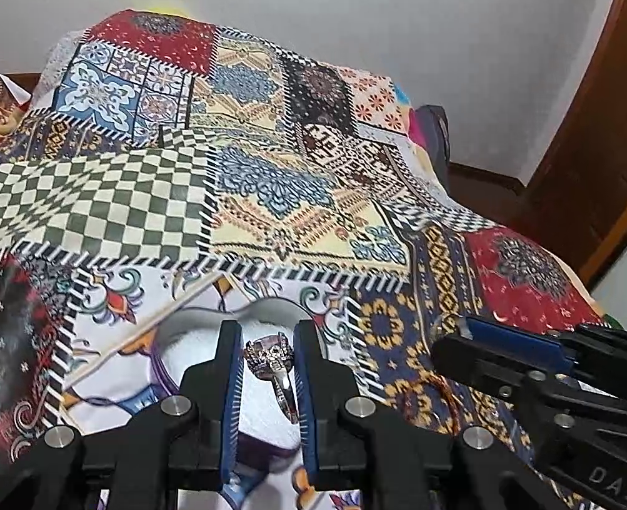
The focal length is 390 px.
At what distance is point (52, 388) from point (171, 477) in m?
0.16

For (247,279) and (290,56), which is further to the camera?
(290,56)

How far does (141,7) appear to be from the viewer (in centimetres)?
108.5

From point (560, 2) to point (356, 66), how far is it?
1224 millimetres

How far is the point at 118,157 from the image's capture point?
0.30m

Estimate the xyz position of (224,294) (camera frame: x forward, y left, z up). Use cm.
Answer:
(25.7, 6.0, -2.7)

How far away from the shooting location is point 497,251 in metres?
0.39

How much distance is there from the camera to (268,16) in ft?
4.07

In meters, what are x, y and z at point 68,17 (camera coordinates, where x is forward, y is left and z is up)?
(1.005, 0.888, 0.882)

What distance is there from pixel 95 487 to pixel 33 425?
0.16 m

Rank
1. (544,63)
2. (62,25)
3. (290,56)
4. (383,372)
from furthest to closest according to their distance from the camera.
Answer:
1. (544,63)
2. (62,25)
3. (290,56)
4. (383,372)

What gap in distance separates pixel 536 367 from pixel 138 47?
688 millimetres

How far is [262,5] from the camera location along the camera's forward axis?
1.20 m

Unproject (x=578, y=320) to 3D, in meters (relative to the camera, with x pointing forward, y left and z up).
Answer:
(0.324, -0.276, -0.069)

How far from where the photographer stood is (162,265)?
0.25m

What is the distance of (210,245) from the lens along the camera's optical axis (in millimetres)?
273

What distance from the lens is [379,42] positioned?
1.41 meters

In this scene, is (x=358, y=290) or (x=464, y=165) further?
(x=464, y=165)

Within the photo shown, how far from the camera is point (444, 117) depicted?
158.1 centimetres

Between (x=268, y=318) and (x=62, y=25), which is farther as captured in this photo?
(x=62, y=25)

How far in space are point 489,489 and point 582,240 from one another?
2.10m

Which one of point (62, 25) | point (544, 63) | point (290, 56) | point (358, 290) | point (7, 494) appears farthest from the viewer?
point (544, 63)

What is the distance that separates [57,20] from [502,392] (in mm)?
1623
